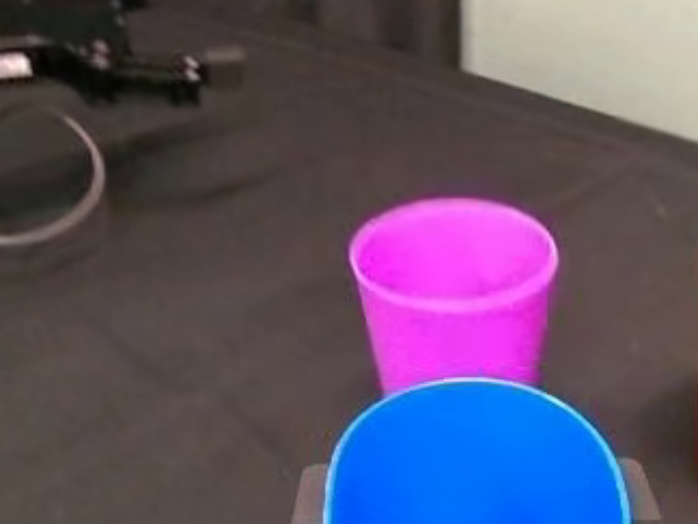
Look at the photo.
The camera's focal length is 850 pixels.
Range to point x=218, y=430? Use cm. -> About 32.5 centimetres from the camera.
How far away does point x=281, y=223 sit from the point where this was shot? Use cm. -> It's 46.0 centimetres away.
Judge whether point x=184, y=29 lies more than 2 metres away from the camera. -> no
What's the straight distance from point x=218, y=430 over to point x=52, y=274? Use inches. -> Around 6.2 inches, point to point.
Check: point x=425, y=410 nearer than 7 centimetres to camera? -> no
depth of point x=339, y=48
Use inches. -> 28.4 inches.
